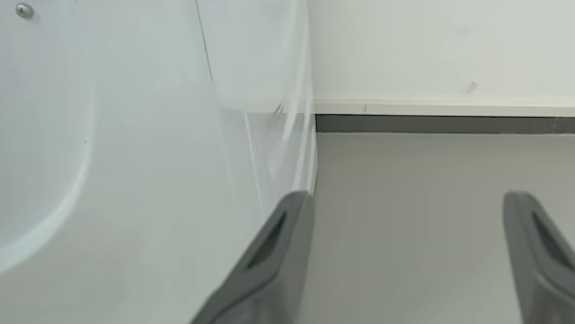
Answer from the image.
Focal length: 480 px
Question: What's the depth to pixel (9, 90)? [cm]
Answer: Somewhere near 35.0 cm.

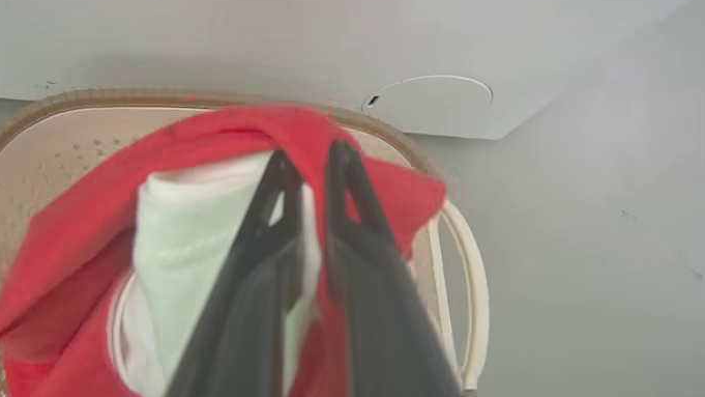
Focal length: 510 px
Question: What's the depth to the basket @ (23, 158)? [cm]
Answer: Somewhere near 31.2 cm.

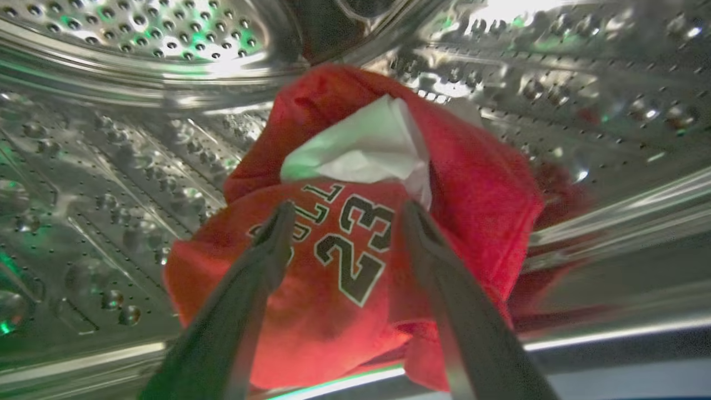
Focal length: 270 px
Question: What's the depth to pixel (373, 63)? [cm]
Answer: Somewhere near 30.5 cm.

